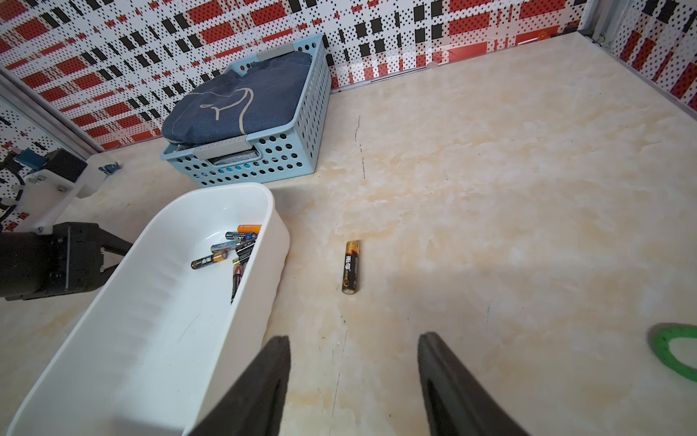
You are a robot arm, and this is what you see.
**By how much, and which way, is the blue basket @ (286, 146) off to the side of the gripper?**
Left by 0.088 m

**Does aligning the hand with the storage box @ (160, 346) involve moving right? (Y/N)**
N

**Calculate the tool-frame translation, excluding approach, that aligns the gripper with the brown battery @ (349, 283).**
Left by 0.003 m and down by 0.072 m

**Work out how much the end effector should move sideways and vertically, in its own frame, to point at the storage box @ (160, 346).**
Left by 0.204 m and down by 0.144 m

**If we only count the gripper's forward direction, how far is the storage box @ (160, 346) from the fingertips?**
0.109 m

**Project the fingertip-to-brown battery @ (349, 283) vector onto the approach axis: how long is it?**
0.119 m

